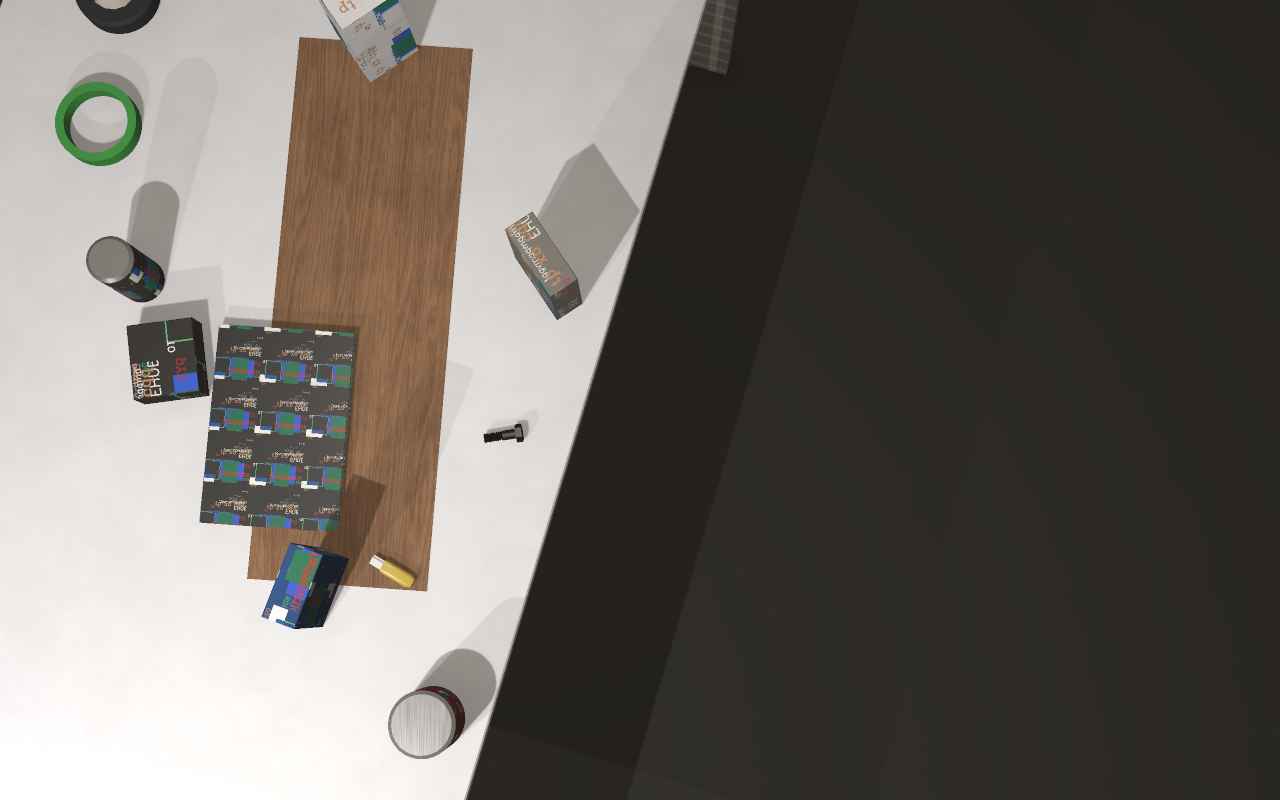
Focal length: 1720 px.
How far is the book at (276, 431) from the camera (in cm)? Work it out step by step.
Physical size: about 23.2 cm
Opposite edges: (268, 527), (286, 329)
Size in pixels = sqrt((286 - 268)^2 + (527 - 329)^2) = 199 px
Distance from the camera = focal length * physical size / size in pixels = 1720 * 23.2 / 199 = 200.5 cm
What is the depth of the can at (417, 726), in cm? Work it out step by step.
Physical size: about 8.4 cm
Opposite edges: (393, 743), (458, 700)
Size in pixels = sqrt((458 - 393)^2 + (743 - 700)^2) = 78 px
Distance from the camera = focal length * physical size / size in pixels = 1720 * 8.4 / 78 = 185.2 cm
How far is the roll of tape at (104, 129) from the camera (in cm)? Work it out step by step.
Physical size: about 10.3 cm
Opposite edges: (68, 93), (128, 153)
Size in pixels = sqrt((128 - 68)^2 + (153 - 93)^2) = 85 px
Distance from the camera = focal length * physical size / size in pixels = 1720 * 10.3 / 85 = 208.4 cm
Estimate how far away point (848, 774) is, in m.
2.887
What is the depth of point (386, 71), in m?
2.067
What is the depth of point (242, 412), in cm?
200.3
